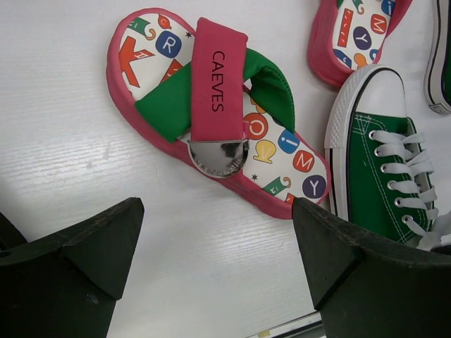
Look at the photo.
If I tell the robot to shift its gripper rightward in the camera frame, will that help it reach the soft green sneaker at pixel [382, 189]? yes
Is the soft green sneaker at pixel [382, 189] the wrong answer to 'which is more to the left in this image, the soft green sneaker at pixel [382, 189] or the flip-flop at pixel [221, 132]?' yes
